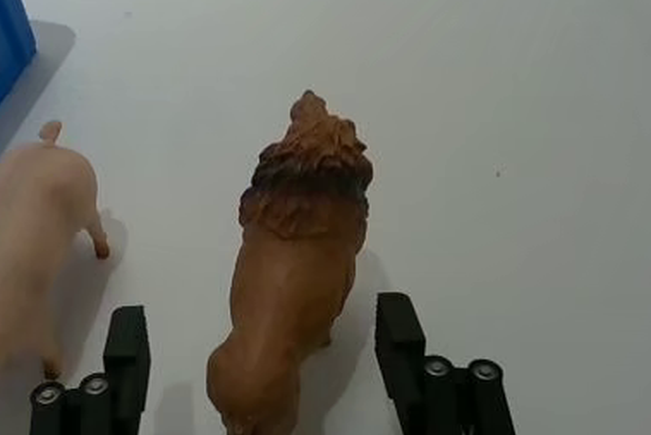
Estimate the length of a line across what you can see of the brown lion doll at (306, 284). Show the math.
Actual size ≈ 3.0 cm
Opposite edges: (234, 270), (349, 293)
Size in the image = √((349 - 234)² + (293 - 270)²) = 117 px
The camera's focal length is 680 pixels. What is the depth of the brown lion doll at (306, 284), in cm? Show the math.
Depth = focal length × actual size / size in the image = 680 × 3.0 / 117 = 17.4 cm
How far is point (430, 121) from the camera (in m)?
0.268
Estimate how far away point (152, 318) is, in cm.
21.8
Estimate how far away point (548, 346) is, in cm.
20.2
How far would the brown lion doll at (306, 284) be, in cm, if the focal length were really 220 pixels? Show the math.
Depth = focal length × actual size / size in the image = 220 × 3.0 / 117 = 5.6 cm
